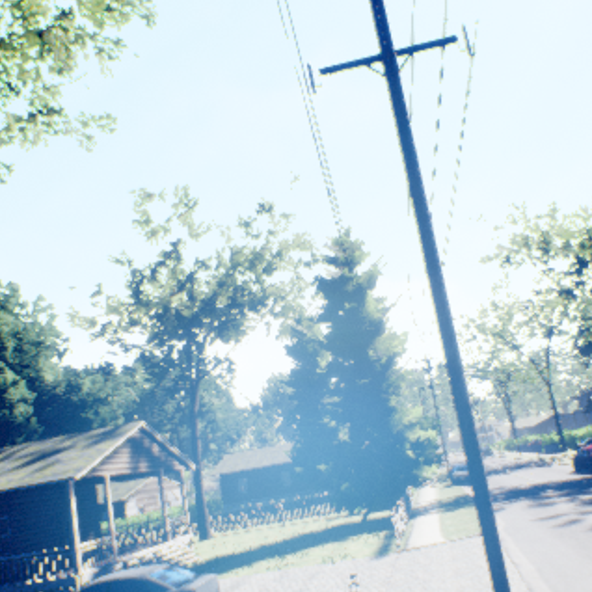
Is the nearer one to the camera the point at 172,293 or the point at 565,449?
the point at 172,293

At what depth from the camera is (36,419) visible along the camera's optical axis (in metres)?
53.4

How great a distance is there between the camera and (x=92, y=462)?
2202cm

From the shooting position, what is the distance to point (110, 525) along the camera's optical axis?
2330 centimetres

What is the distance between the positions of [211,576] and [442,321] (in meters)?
9.84

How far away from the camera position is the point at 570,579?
11826 mm

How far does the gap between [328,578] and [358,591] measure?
7.74 m

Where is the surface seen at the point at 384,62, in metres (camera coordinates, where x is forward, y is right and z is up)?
(8.94, 1.29, 3.27)

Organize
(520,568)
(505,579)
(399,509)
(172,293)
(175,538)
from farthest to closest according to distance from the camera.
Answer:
(172,293), (175,538), (399,509), (520,568), (505,579)

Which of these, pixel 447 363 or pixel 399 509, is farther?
pixel 399 509

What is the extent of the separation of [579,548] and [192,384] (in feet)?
95.1

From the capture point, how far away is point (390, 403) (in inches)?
1216

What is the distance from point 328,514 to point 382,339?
13102 millimetres

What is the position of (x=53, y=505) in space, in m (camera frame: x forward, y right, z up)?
(27.96, -11.53, -10.09)

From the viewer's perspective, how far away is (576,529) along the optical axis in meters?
17.5

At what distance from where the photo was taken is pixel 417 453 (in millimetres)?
29994

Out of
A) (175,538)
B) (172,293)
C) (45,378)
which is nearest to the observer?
(175,538)

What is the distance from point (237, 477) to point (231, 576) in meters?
45.6

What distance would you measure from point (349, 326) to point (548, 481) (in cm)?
1651

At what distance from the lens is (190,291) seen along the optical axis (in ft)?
131

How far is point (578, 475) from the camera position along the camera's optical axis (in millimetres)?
35783

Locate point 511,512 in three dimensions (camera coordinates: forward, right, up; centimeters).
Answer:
(2422, 926, -936)
